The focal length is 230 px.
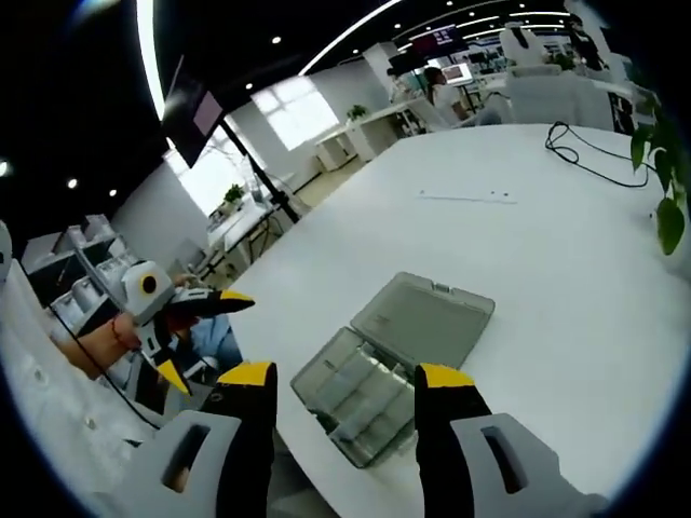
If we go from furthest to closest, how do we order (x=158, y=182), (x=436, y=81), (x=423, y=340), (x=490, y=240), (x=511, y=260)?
(x=158, y=182) > (x=436, y=81) > (x=490, y=240) > (x=511, y=260) > (x=423, y=340)

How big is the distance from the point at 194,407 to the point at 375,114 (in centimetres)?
420.7

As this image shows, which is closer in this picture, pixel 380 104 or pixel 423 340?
pixel 423 340

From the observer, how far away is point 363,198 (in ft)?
2.38

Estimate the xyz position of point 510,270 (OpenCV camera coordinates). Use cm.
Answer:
(23.8, 0.9, 27.0)

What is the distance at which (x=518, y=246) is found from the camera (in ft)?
0.94

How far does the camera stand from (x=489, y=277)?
0.932ft

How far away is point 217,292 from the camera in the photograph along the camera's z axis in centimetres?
27.5

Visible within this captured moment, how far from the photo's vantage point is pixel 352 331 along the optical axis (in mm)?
302

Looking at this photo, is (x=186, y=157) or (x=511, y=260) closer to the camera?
(x=511, y=260)

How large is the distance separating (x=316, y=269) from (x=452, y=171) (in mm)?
467

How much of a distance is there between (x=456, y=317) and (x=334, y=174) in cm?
457.1

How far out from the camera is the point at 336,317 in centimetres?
39.2

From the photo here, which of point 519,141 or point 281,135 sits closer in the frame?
point 519,141

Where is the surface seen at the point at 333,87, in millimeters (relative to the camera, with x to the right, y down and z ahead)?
(-333, -4532, 4589)

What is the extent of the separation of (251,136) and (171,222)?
98.35 inches

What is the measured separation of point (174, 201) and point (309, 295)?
487.1cm

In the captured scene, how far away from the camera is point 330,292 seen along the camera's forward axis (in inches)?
17.80

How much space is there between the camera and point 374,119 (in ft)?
10.16

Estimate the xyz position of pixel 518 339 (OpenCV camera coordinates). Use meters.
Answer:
(0.202, 0.088, 0.201)

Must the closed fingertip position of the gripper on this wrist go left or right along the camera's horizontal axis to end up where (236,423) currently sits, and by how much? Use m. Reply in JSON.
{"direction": "left", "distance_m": 0.039}

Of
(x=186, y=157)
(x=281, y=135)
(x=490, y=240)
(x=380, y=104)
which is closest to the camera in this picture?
(x=490, y=240)

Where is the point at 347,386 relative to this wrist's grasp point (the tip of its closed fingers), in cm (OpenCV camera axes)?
(-0.3, 10.1, 14.7)

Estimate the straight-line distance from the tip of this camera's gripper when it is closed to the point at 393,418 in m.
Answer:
0.16

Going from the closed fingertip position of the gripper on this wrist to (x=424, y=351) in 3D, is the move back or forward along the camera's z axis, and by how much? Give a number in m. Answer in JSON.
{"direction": "forward", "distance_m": 0.115}

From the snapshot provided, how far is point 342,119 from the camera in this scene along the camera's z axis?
4.94m

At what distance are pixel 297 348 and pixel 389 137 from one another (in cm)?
418.6
